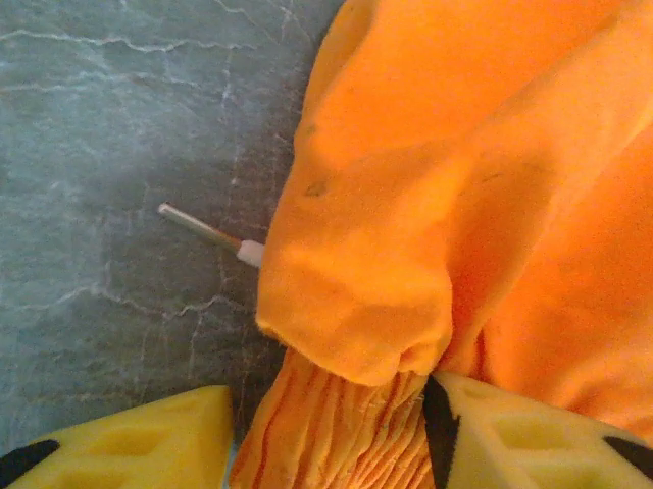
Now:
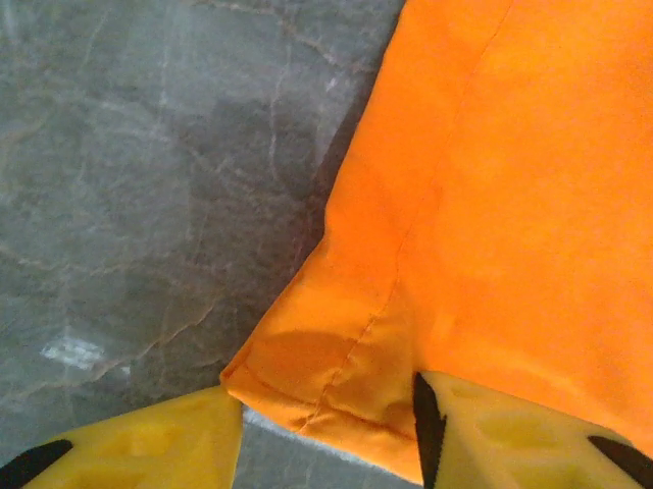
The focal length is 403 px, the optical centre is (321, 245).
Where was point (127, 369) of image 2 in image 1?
out of view
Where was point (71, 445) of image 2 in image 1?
on the gripper
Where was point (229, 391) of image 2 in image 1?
moved
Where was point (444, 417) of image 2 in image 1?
on the gripper
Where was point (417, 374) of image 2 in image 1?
on the gripper
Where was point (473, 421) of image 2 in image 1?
on the gripper
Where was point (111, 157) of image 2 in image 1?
out of view
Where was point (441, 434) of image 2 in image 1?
on the gripper
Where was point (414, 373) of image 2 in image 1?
on the gripper
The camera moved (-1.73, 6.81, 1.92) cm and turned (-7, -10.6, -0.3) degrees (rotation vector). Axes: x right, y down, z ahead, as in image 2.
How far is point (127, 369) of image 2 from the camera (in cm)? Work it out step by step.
In image 1: out of view, so can't triangulate
Depth ≈ 8.9 cm
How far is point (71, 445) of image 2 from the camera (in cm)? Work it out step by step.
In image 1: it moves with the camera, so can't triangulate
Depth ≈ 6.4 cm
